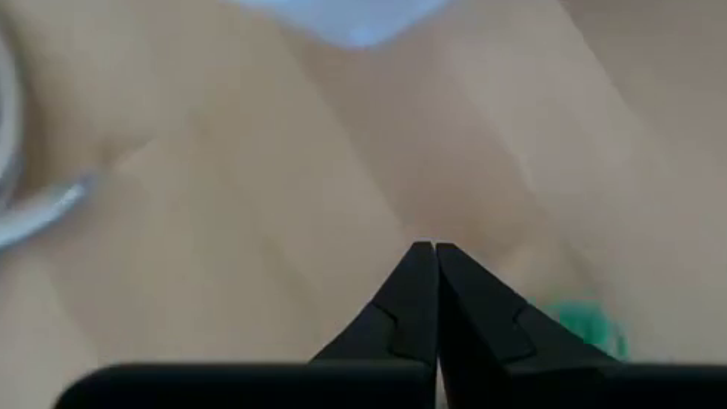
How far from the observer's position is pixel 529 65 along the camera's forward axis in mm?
174

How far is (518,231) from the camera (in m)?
0.179

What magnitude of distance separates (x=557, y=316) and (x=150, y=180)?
0.560 feet

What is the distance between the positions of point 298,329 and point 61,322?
0.106 metres

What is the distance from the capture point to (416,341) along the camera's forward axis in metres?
0.064

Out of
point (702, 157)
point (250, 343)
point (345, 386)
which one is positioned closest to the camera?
point (345, 386)

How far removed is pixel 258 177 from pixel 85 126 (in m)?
0.081

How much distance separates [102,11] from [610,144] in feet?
0.697

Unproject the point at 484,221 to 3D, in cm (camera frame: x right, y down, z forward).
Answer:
(4.6, 0.6, 18.1)

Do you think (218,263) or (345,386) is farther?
(218,263)

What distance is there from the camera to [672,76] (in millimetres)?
165

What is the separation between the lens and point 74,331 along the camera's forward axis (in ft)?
0.710

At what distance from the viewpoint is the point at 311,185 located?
19.3 cm

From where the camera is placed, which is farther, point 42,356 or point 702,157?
point 42,356

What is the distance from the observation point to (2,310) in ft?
0.731

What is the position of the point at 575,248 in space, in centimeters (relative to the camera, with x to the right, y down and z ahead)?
(7.9, 1.6, 17.5)

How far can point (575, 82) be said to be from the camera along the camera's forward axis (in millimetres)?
171

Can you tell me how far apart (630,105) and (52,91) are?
0.773 ft

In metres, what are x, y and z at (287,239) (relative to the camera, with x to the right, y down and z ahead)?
(-0.030, 0.014, 0.196)

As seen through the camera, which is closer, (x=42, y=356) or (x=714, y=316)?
(x=714, y=316)

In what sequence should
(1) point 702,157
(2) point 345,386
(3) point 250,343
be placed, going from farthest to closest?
(3) point 250,343
(1) point 702,157
(2) point 345,386

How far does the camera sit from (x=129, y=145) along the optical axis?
0.207 meters

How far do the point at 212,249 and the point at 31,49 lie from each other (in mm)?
119
